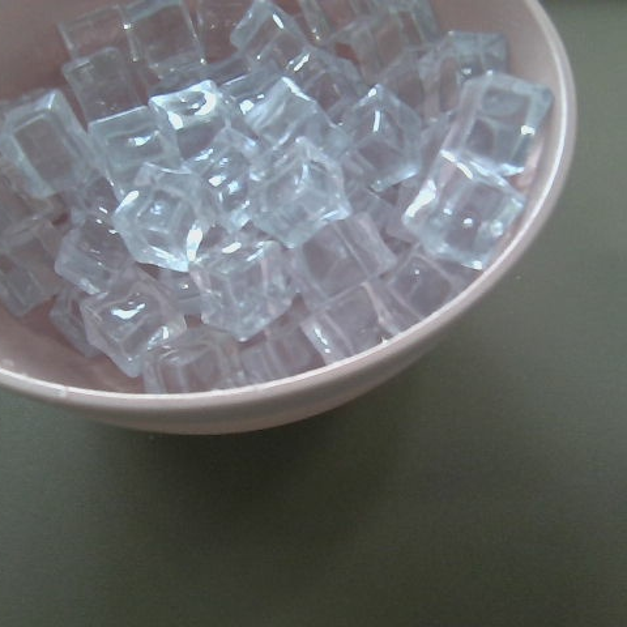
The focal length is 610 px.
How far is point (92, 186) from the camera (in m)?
0.219
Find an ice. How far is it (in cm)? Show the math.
Pixel: (42, 137)
Opposite edges: (16, 166), (82, 127)
Span in the image = sqrt((82 - 16)^2 + (166 - 127)^2) = 77 px
Actual span: about 2.6 cm
Distance from the camera = focal length * actual span / span in the image = 610 * 2.6 / 77 = 20.6 cm
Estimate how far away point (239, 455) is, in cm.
22.2
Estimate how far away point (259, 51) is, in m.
0.238
